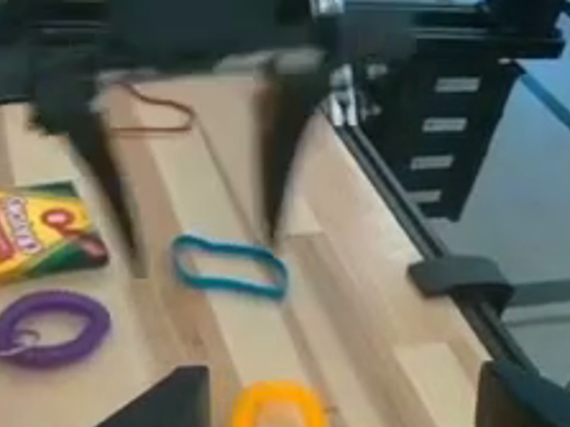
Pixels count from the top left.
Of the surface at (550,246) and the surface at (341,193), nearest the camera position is the surface at (341,193).
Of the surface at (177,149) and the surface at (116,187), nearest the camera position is the surface at (116,187).
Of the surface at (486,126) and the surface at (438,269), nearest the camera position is the surface at (438,269).
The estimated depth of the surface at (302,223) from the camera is 20.3 inches.
